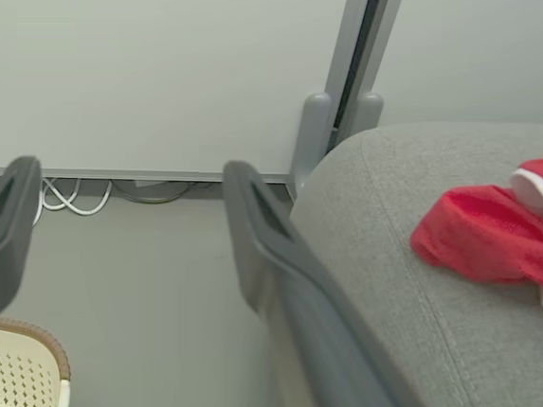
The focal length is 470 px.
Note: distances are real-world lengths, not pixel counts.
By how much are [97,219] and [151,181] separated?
0.131 meters

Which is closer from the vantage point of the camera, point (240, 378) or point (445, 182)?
point (445, 182)

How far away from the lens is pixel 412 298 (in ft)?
1.117

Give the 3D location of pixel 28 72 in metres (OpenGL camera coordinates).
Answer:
(-0.357, 0.195, -0.615)

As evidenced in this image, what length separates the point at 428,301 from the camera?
1.092 feet

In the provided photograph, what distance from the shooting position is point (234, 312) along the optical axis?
70.2 cm

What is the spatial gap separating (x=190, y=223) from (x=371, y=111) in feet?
1.137

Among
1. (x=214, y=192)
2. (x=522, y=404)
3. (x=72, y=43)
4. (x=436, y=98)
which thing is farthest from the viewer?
(x=214, y=192)

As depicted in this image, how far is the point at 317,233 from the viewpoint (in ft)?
1.502

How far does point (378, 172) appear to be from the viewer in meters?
0.434

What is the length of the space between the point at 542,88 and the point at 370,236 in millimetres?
557

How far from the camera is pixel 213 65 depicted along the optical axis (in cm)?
67.3

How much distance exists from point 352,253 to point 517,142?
0.618ft

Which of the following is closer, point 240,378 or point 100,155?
point 240,378

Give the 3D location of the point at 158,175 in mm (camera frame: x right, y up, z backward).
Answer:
(-193, 47, -791)

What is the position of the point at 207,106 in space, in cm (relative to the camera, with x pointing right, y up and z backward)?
(-9.8, 15.1, -71.8)

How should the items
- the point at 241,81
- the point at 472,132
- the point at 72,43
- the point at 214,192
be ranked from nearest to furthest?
the point at 472,132
the point at 72,43
the point at 241,81
the point at 214,192

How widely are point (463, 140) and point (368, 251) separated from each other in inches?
6.05

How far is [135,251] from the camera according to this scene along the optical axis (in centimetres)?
74.7

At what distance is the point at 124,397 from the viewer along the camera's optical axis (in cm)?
57.2

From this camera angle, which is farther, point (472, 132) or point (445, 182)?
point (472, 132)

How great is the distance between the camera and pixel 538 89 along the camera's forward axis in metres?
0.802

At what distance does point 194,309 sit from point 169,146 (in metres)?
0.263
